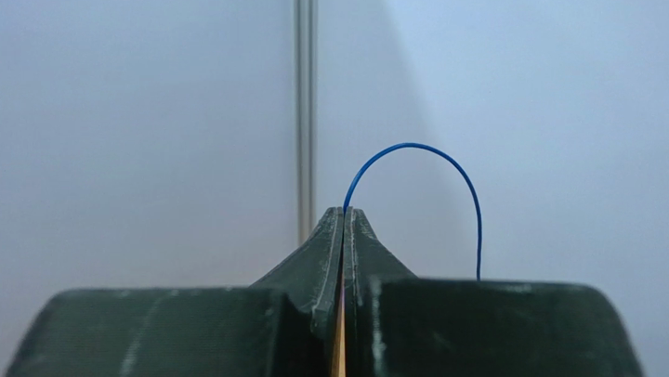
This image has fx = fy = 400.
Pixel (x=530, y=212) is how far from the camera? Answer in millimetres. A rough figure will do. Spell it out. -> Five hundred twenty-three millimetres
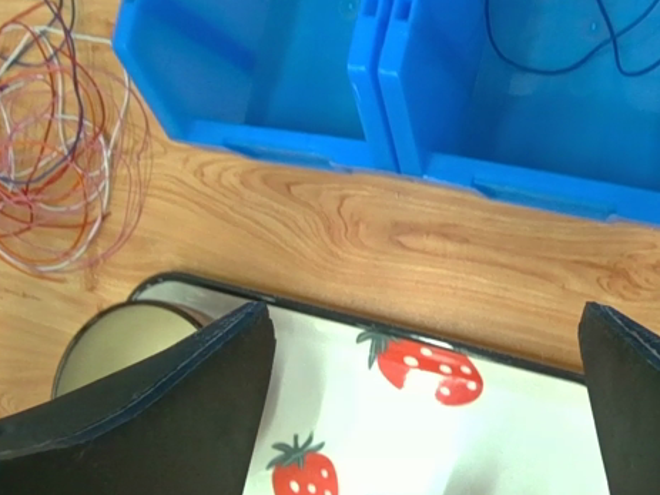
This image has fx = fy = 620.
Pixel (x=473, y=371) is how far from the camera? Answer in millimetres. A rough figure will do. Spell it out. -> Three hundred forty-eight millimetres
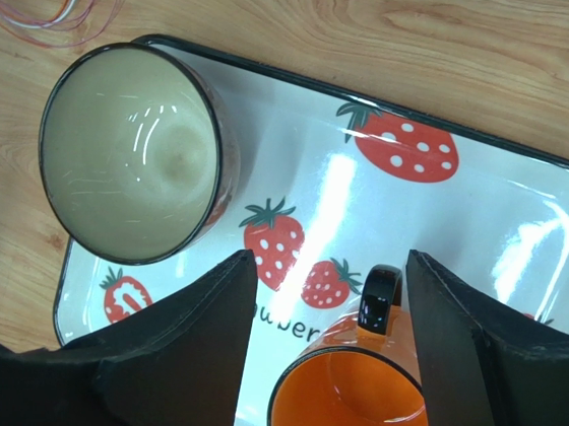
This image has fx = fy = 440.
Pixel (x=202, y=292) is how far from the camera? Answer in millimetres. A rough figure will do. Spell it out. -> One hundred five millimetres
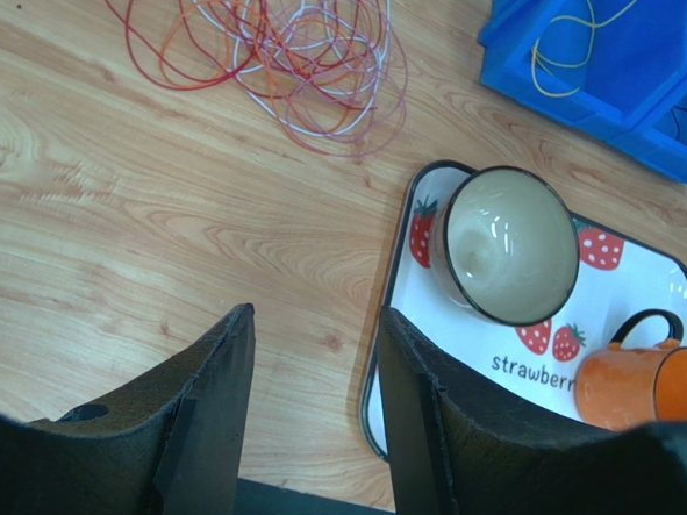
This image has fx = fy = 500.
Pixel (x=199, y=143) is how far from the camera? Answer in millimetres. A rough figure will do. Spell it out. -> Three hundred ninety-one millimetres
